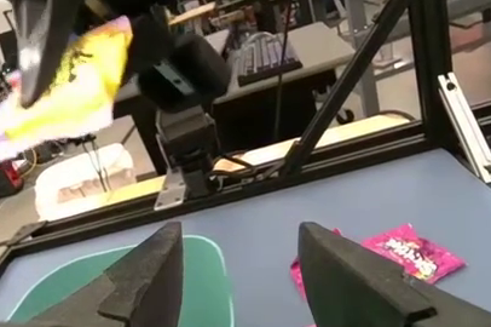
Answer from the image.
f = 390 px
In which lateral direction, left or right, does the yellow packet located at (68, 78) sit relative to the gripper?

left

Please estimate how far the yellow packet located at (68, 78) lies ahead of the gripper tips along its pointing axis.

3.6 in

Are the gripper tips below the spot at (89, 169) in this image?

yes

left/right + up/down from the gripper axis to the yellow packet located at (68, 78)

3.0 in left; 1.5 in up

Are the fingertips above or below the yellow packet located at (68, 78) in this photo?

below

